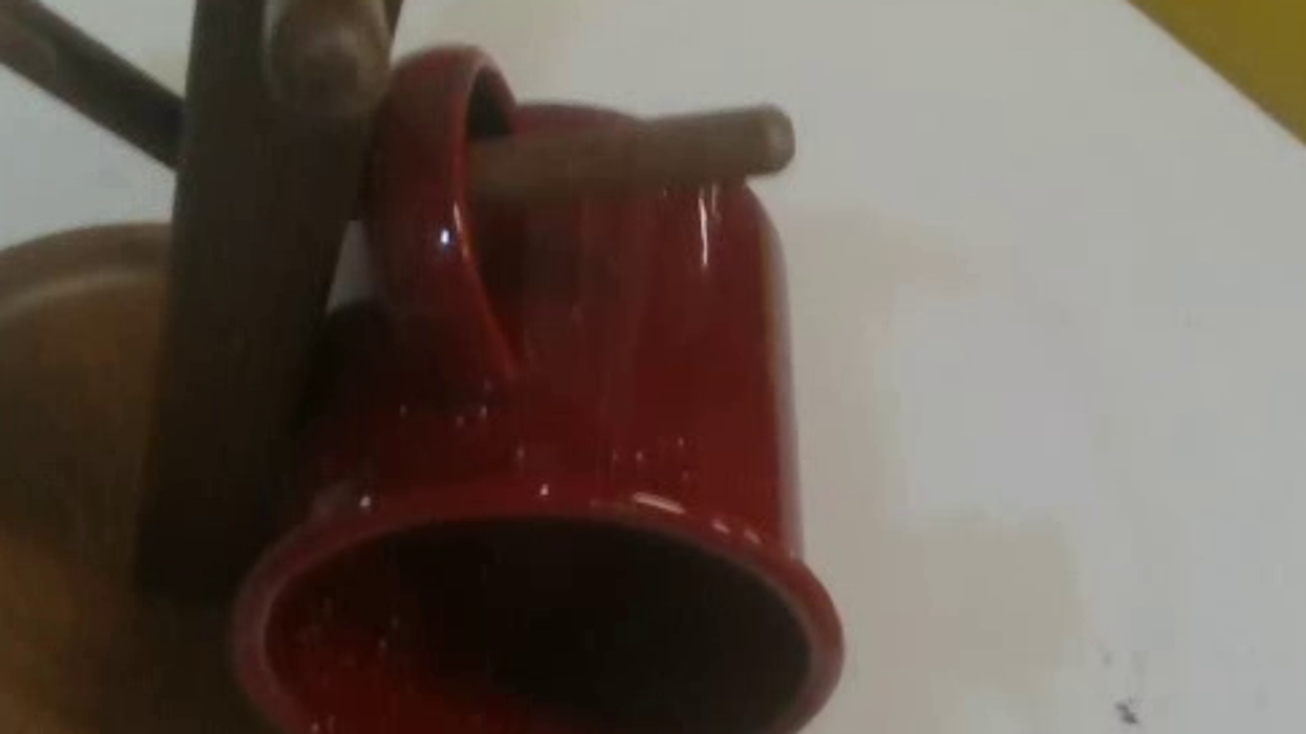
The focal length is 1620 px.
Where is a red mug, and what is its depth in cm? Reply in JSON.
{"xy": [536, 590], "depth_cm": 33.3}
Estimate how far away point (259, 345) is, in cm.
25.1
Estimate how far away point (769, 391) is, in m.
0.273
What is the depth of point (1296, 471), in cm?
47.4
